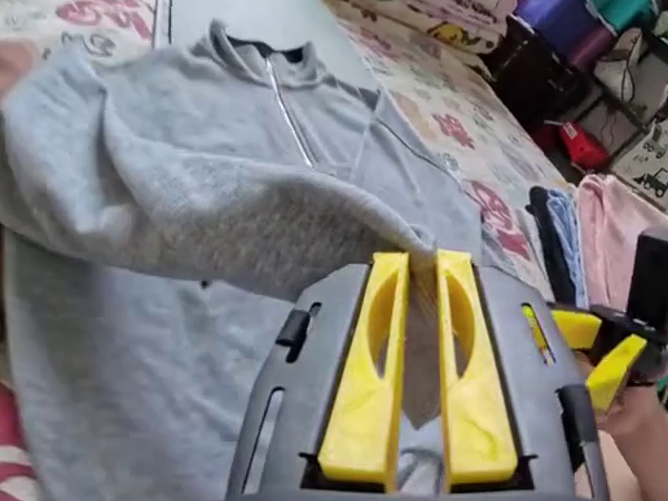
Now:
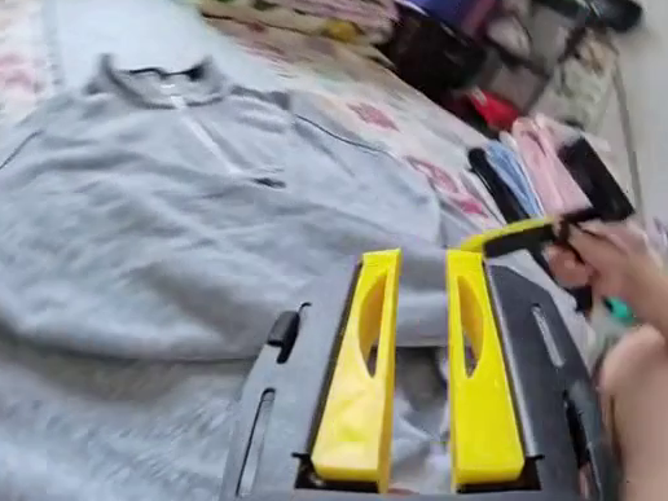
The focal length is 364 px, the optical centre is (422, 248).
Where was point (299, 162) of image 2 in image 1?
[367, 166]
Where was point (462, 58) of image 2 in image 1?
[564, 88]
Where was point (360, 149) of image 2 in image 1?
[427, 164]
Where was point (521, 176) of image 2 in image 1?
[572, 229]
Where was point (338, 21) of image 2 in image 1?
[449, 25]
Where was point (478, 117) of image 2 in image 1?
[563, 151]
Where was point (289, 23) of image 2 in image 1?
[401, 17]
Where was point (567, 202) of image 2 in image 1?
[608, 273]
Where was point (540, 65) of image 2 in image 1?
[637, 115]
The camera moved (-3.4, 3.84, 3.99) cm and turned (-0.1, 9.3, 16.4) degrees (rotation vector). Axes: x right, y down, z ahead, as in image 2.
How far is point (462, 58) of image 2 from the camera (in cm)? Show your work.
Same point in image 1: (564, 88)
Lens distortion: too large to triangulate
Estimated depth ≈ 241.2 cm
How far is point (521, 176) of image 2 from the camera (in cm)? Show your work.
Same point in image 1: (572, 229)
Lens distortion: too large to triangulate
Estimated depth ≈ 84.3 cm
